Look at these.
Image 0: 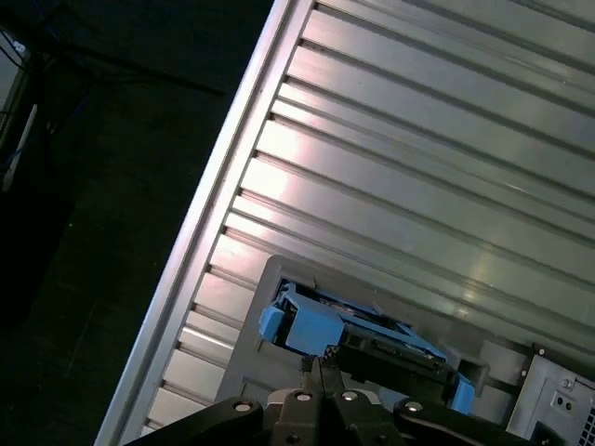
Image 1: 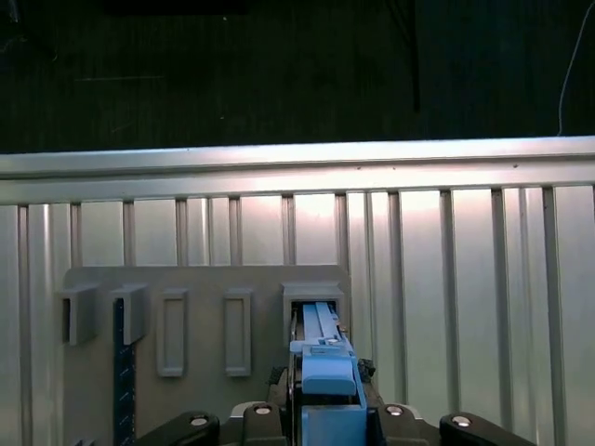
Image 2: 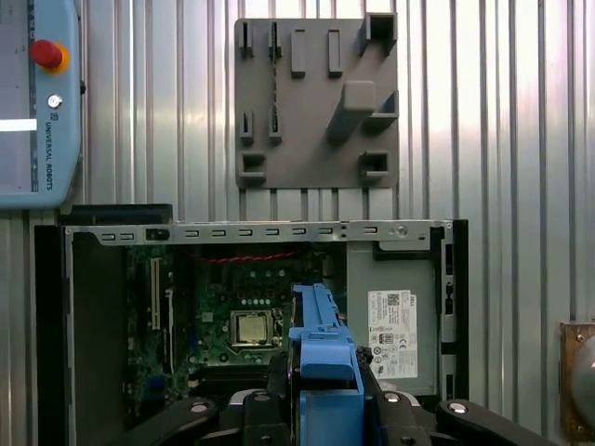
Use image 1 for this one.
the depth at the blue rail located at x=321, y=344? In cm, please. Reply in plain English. Somewhere near 14.4 cm.
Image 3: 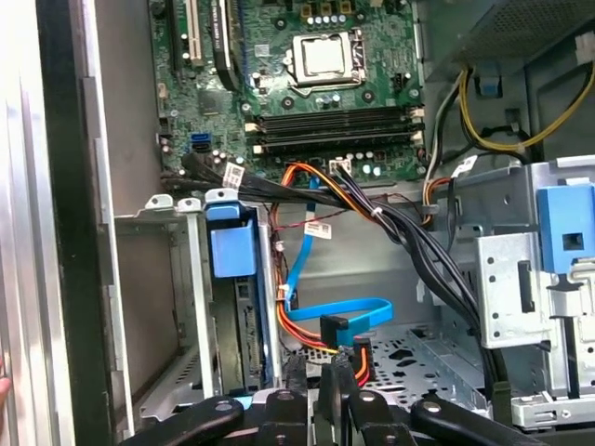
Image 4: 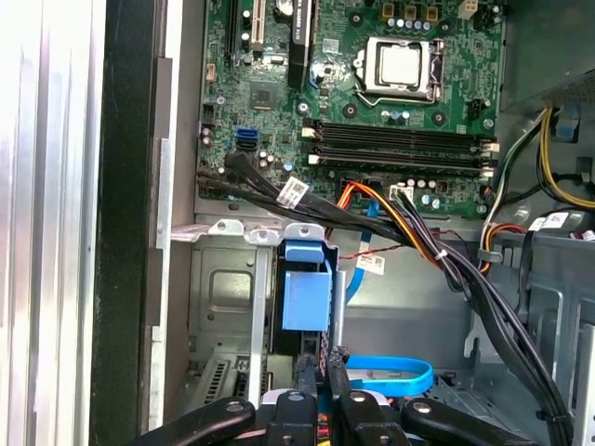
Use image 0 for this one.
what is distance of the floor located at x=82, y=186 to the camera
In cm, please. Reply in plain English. Estimated at 116.2 cm.
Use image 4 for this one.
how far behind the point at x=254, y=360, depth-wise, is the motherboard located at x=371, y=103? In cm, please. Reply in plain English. Just about 13.2 cm.
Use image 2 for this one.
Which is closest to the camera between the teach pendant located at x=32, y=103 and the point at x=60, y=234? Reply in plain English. The closer one is the point at x=60, y=234.
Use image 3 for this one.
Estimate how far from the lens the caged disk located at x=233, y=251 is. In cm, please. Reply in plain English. Its depth is about 20.0 cm.
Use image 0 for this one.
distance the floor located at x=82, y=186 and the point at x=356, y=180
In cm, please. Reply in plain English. About 109.6 cm.
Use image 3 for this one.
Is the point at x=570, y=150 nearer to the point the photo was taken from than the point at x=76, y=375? Nope.
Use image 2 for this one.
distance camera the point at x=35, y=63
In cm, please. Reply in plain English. I'd estimate 42.5 cm.
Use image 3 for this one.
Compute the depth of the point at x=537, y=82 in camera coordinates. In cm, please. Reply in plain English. Roughly 33.9 cm.
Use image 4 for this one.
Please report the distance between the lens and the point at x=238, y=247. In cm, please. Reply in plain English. I'd say 31.3 cm.
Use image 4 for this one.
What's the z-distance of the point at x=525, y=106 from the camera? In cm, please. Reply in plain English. About 29.8 cm from the camera.
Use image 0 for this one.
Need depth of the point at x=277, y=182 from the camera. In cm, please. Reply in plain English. Approximately 35.6 cm.
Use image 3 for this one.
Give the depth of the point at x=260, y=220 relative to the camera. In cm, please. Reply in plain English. The camera is 21.7 cm from the point at x=260, y=220.
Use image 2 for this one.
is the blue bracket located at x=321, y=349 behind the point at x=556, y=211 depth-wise Nope.
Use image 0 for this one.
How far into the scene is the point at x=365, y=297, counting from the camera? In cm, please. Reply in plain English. 34.7 cm.
